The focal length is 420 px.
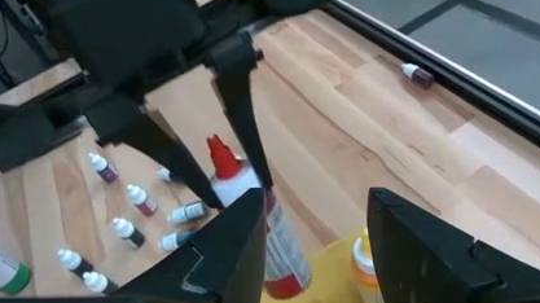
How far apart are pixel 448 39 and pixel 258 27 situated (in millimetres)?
1845

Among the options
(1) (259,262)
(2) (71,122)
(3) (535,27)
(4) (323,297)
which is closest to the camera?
(1) (259,262)

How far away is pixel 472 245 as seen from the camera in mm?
74

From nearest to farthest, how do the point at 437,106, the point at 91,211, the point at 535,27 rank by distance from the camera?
1. the point at 437,106
2. the point at 91,211
3. the point at 535,27

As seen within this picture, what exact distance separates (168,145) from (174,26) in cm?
8.0

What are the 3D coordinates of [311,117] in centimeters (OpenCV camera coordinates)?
(5.4, -4.5, 54.6)

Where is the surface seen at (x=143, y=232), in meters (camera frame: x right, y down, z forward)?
(-0.149, 0.095, 0.506)

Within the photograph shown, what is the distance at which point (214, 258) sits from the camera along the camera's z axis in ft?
0.228

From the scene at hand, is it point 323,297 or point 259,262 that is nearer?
point 259,262

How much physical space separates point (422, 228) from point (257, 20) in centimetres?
16.6

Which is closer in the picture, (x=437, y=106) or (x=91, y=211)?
(x=437, y=106)

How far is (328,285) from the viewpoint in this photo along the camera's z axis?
396 mm

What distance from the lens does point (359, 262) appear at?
30.2cm

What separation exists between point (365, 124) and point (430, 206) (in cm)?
13.5

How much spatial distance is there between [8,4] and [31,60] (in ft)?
0.976

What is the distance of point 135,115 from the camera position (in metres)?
0.212

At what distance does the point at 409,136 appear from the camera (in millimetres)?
479

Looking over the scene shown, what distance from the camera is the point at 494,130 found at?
0.451 m

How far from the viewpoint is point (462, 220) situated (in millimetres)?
396

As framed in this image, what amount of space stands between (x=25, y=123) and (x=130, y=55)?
78 millimetres

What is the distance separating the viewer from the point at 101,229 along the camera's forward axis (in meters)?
0.526

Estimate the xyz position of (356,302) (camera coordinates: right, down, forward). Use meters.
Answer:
(0.078, 0.135, 0.379)

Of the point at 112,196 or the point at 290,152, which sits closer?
the point at 290,152
